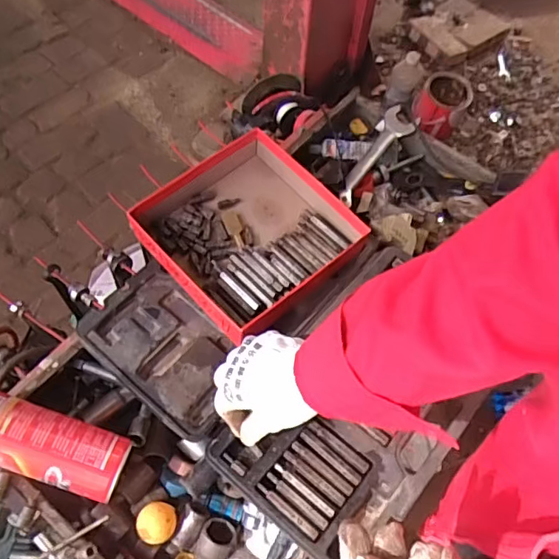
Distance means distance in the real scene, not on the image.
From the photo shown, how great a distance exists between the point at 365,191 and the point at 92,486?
1.652ft

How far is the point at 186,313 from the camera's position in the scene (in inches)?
24.57

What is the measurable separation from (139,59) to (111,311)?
4.384 feet

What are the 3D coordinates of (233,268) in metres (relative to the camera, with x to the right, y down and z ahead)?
(-0.053, -0.012, 0.620)

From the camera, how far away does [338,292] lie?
638 millimetres

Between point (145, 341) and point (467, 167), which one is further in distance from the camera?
point (467, 167)

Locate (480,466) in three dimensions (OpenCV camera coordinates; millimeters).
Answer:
(186, 174, 499)

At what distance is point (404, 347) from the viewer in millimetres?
393

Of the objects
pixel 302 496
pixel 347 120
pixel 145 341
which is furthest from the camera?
pixel 347 120

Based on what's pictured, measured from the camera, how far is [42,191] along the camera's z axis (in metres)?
1.50

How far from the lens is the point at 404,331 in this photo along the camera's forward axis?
0.39 metres

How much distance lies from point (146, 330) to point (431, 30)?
161.7cm

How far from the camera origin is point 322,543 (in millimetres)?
500

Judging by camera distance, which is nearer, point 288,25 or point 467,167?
point 467,167

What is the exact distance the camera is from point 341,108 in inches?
31.55

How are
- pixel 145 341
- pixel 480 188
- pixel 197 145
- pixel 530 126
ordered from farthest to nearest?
pixel 530 126
pixel 197 145
pixel 480 188
pixel 145 341

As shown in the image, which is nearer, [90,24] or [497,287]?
[497,287]

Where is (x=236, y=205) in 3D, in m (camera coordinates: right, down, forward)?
(-0.054, -0.092, 0.671)

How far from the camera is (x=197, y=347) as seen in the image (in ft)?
1.96

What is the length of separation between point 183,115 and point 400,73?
26.34 inches

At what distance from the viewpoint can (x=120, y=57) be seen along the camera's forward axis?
1.70 meters

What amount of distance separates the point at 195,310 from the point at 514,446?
357 mm

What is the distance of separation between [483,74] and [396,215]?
1321 millimetres
